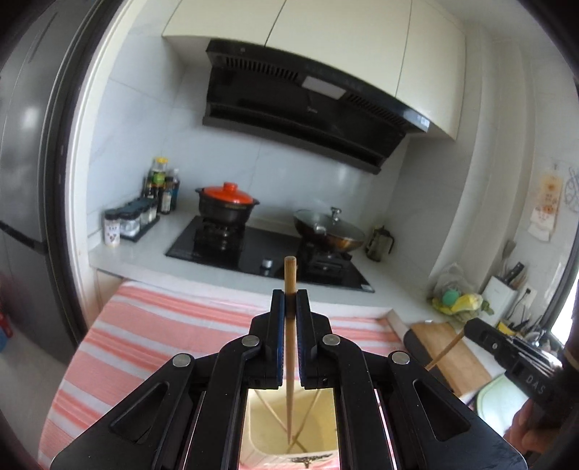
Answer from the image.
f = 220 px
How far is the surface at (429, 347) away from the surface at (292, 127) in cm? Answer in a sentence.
As the crow flies, the surface at (429, 347) to the surface at (292, 127) is 98.5 cm.
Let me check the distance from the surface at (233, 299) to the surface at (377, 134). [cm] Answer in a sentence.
The direct distance between the surface at (233, 299) and the surface at (377, 134) works out to 89.7 cm.
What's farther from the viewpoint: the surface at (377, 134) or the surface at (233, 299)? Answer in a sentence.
Comparing the surface at (233, 299) and the surface at (377, 134), the more distant object is the surface at (377, 134).
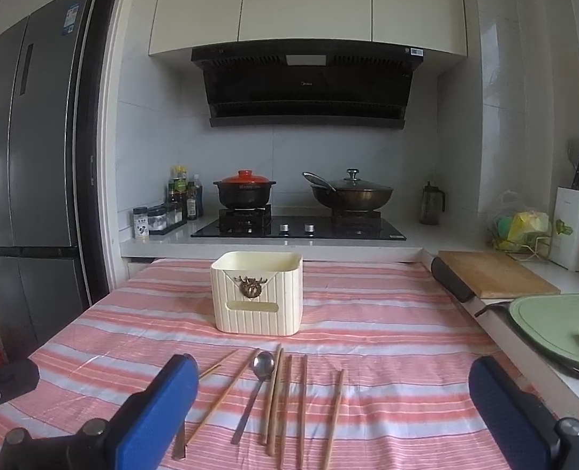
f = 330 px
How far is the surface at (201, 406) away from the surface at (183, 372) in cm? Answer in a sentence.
As the crow flies, the surface at (201, 406) to the surface at (183, 372) is 34.8 cm.
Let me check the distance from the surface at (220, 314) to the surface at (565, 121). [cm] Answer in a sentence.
The direct distance between the surface at (220, 314) and the surface at (565, 121) works out to 117.2 cm.
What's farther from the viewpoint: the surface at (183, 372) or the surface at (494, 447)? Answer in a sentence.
Comparing the surface at (494, 447) and the surface at (183, 372), the more distant object is the surface at (494, 447).
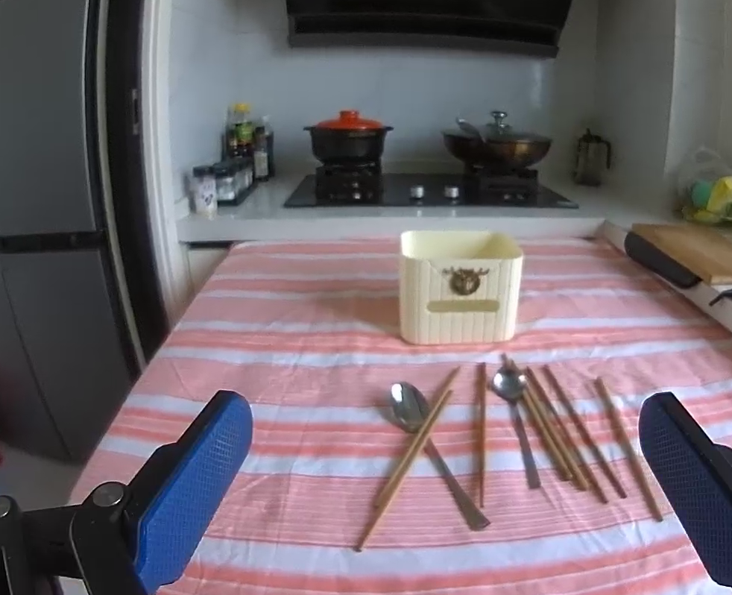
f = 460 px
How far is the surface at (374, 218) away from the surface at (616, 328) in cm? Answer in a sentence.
As the crow flies, the surface at (374, 218) to the surface at (616, 328) is 57.0 cm.
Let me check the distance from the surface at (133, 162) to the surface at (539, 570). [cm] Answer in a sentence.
The direct distance between the surface at (133, 162) and the surface at (539, 570) works out to 100.3 cm.
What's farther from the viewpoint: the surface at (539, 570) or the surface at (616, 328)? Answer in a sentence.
Comparing the surface at (616, 328) and the surface at (539, 570), the more distant object is the surface at (616, 328).
